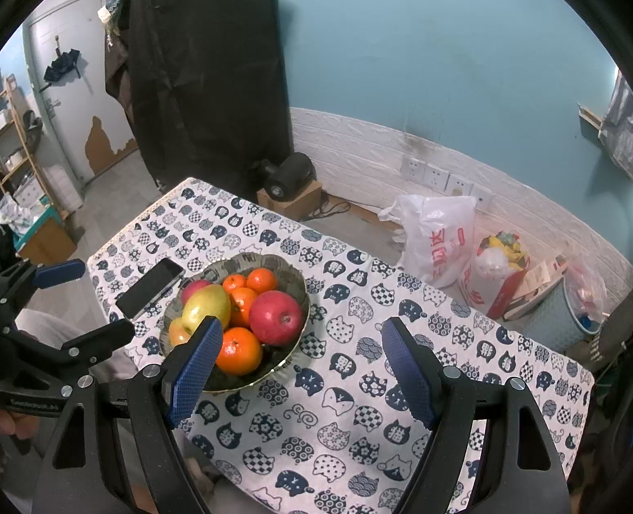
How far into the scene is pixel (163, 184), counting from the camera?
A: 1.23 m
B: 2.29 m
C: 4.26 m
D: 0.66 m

A

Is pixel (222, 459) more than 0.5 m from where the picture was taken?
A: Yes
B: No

B

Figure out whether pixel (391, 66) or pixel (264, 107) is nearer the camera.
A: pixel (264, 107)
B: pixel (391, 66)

B

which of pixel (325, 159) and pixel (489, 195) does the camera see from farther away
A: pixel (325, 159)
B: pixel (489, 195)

A

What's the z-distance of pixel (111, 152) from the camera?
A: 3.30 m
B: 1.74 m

B

